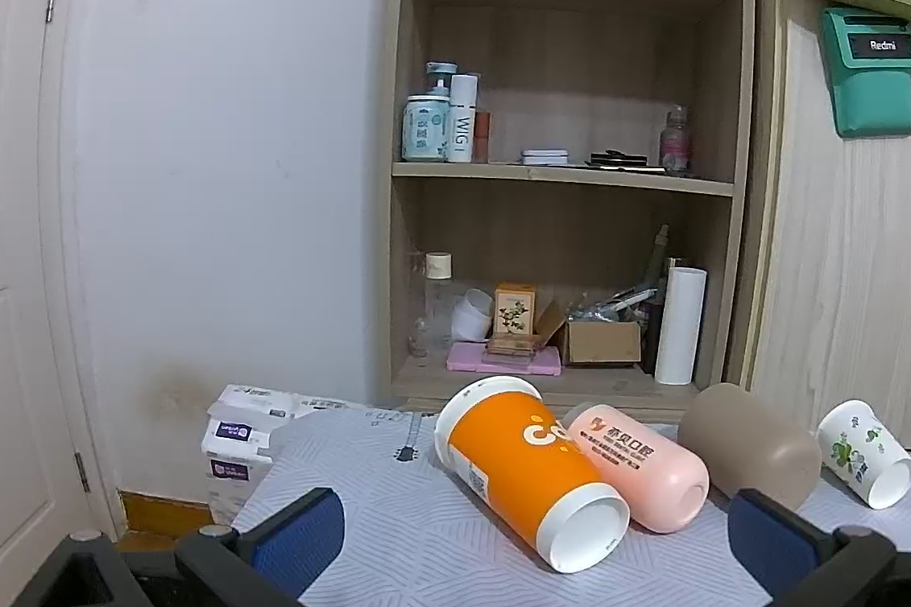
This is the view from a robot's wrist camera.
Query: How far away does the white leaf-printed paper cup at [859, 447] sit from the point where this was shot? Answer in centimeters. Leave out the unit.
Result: 43.7
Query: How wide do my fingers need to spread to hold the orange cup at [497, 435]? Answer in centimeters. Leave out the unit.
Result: 6.7
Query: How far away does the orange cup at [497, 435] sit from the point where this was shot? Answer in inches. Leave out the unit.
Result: 15.4
